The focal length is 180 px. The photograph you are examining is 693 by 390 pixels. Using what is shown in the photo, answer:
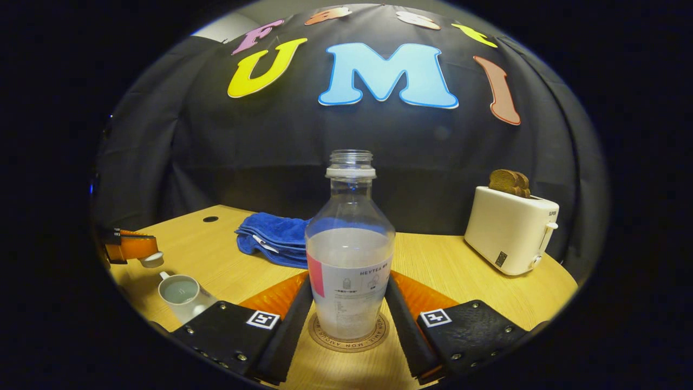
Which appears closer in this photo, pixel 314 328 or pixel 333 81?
pixel 314 328

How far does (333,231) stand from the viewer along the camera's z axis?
9.4 cm

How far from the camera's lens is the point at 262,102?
1.370 ft

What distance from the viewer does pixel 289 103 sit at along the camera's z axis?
0.41 metres

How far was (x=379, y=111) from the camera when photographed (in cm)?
36.1

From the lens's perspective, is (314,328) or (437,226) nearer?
(314,328)

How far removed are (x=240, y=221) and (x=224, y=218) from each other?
90 millimetres

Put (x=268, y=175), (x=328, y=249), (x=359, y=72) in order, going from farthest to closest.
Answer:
(x=268, y=175) > (x=359, y=72) > (x=328, y=249)

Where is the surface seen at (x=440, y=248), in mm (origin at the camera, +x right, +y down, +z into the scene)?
(208, 124, 336)

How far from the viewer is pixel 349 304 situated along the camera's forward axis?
91 mm

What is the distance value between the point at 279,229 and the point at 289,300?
0.877 feet

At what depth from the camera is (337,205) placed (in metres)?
0.10

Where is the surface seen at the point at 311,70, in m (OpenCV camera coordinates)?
(-0.110, -0.437, 0.369)

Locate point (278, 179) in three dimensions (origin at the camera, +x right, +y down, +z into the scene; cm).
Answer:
(-20.1, -6.6, 47.0)

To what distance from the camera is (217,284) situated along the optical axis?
17.4cm

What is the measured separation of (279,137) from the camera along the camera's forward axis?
43.8 cm

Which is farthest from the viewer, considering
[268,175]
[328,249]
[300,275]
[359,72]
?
[268,175]

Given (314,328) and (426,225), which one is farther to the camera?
(426,225)

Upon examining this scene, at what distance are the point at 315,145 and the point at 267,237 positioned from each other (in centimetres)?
27.8

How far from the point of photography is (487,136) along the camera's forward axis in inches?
12.05

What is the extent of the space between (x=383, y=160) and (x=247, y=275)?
15.03 inches

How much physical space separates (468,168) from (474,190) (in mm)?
64

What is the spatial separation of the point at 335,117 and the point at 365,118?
0.247 feet
